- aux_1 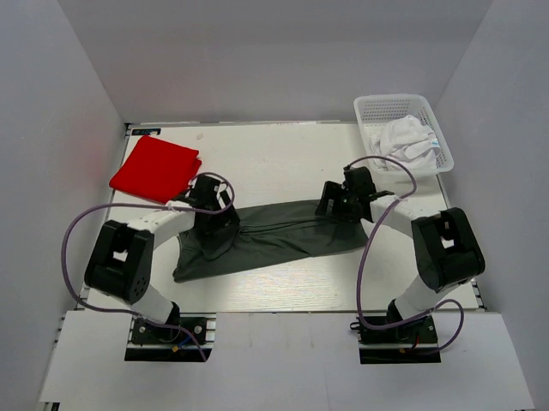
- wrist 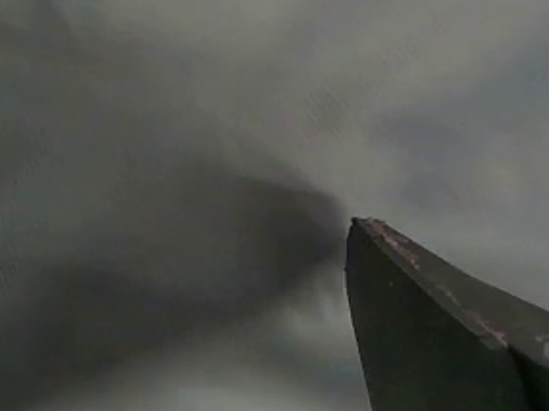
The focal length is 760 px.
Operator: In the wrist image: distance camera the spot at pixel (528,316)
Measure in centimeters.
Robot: Around 10.1 cm.
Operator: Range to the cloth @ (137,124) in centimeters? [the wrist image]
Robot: It's 16.3 cm away.
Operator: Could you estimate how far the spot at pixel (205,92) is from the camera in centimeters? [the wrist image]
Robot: I'd estimate 16.8 cm.
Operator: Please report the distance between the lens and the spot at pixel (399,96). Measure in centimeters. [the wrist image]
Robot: Maybe 19.2 cm.
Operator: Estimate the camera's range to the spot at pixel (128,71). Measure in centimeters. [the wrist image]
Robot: Its depth is about 15.7 cm.
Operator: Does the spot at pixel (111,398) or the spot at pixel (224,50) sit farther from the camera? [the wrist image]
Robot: The spot at pixel (111,398) is farther.
